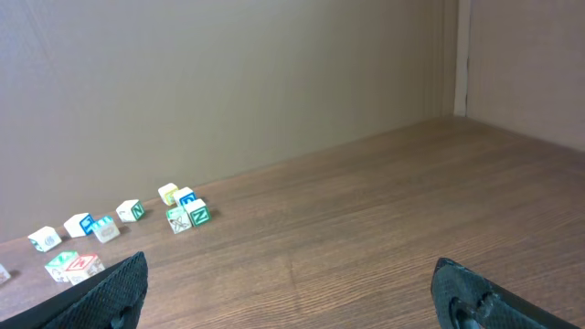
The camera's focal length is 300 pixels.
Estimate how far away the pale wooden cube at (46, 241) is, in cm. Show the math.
True span ≈ 3.9 cm
Endpoints: (39, 229), (51, 249)
Span in pixels = √((51 − 39)² + (249 − 229)²) = 23 px
Distance = focal length × true span ÷ span in pixels = 300 × 3.9 ÷ 23 = 50.9 cm
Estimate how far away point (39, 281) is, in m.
0.434
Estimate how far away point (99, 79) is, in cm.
51.2
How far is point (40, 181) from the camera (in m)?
0.555
